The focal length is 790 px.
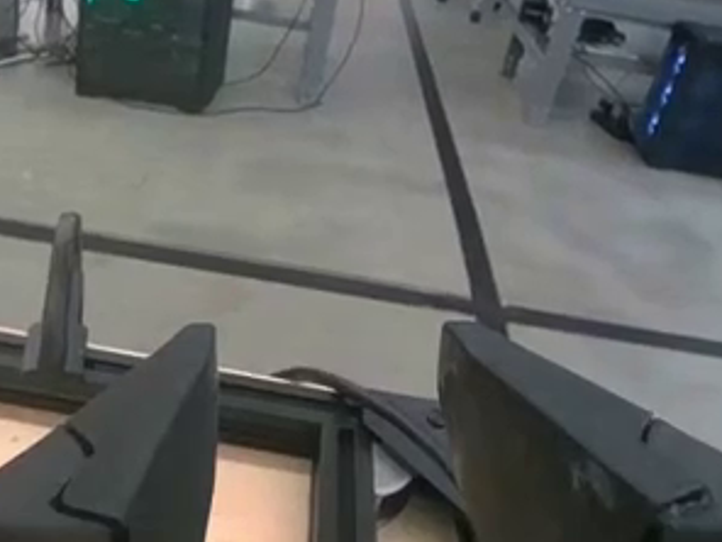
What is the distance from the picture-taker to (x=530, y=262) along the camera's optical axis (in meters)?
2.213

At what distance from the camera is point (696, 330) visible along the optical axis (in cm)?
210.1

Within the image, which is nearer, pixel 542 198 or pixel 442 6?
pixel 542 198

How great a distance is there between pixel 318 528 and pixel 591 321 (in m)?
1.840

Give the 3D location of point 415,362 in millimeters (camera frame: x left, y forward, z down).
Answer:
(-110, 1743, 192)

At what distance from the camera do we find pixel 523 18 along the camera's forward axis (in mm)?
3537

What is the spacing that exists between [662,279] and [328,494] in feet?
7.087

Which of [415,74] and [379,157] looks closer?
[379,157]

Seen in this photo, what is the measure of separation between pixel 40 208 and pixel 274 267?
61.7 centimetres

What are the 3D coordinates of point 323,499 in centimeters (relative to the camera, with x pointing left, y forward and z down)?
(1.4, 28.7, 8.0)

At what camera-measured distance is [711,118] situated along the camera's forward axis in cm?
288.3

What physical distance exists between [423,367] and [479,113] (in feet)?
5.422

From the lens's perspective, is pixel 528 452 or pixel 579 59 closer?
pixel 528 452

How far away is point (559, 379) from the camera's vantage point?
8.9cm

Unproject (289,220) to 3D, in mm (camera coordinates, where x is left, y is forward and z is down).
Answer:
(199, 2133, -137)

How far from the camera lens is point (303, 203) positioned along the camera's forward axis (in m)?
2.230

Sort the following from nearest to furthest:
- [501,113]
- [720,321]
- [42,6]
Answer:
[720,321]
[42,6]
[501,113]

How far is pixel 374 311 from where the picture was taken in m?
1.866

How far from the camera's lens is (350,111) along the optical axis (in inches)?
114.22

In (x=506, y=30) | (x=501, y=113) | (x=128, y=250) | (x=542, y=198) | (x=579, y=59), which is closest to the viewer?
(x=128, y=250)

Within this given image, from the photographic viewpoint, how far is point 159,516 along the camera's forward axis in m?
0.069

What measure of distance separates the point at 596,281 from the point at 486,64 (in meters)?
1.774

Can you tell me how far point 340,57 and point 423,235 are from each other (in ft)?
4.814
